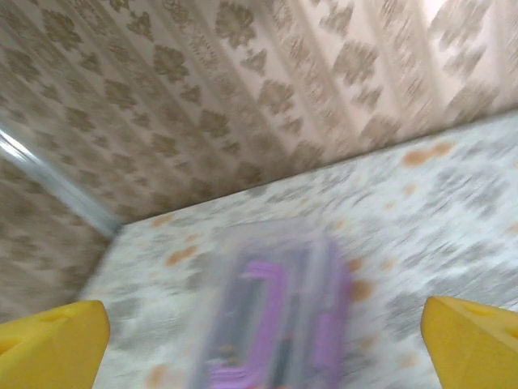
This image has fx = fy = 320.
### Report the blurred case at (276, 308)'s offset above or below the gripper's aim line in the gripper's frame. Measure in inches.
6.4 inches down

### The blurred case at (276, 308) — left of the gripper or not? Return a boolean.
false

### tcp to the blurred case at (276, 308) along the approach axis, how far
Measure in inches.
approximately 6.5 inches

